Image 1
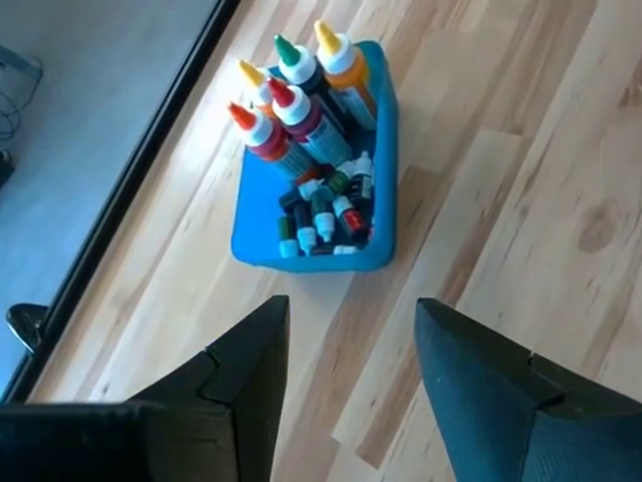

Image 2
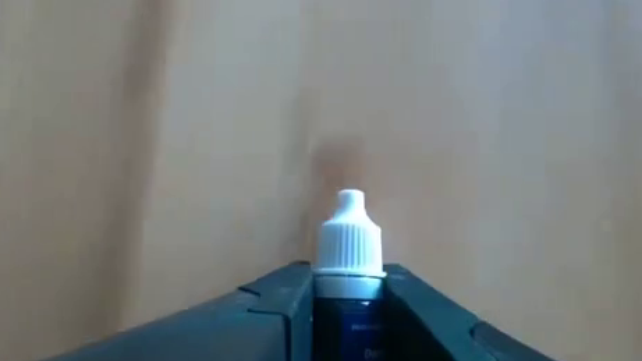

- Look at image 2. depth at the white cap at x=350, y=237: 9.4 cm
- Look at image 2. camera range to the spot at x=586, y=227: 11.2 cm
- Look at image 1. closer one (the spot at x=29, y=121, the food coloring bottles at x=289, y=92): the food coloring bottles at x=289, y=92
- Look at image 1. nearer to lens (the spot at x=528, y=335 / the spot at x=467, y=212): the spot at x=528, y=335
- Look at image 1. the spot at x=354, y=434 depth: 33.0 cm
